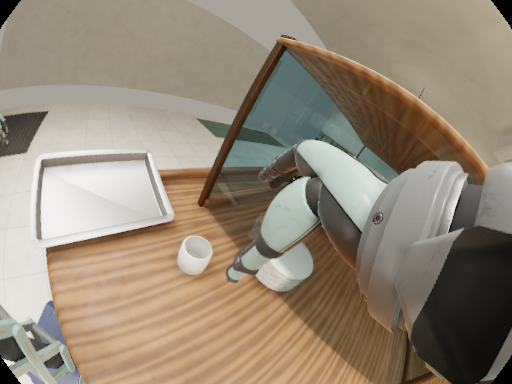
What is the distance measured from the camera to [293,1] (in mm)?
2099

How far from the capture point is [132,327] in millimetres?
287

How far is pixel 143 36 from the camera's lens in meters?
3.502

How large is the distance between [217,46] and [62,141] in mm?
6466

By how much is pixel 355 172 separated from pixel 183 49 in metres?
7.409

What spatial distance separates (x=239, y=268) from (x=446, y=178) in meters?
0.131

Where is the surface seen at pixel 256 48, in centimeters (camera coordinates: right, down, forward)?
(2.3, -652.0, 653.2)

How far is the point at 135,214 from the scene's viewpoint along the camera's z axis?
1.769 ft

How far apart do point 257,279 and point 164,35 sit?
7.112m

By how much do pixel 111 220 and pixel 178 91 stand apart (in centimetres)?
726.7

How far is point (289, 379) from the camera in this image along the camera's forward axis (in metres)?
0.330

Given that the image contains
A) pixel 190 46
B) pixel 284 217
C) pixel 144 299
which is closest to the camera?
pixel 284 217

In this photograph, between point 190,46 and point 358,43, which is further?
point 190,46

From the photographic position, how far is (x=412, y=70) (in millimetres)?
1943

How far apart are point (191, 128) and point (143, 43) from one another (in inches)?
151.64

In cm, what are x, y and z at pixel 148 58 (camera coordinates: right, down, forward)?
(-359.6, -446.6, 421.4)

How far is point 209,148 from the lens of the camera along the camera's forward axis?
3.644 metres

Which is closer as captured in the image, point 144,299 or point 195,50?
point 144,299

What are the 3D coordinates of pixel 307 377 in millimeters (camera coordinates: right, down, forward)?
(162, 583, 345)

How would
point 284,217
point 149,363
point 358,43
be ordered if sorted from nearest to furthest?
point 284,217
point 149,363
point 358,43

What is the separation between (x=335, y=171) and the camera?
0.256 ft

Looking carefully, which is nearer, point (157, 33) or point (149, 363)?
point (149, 363)

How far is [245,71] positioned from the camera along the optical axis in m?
7.217
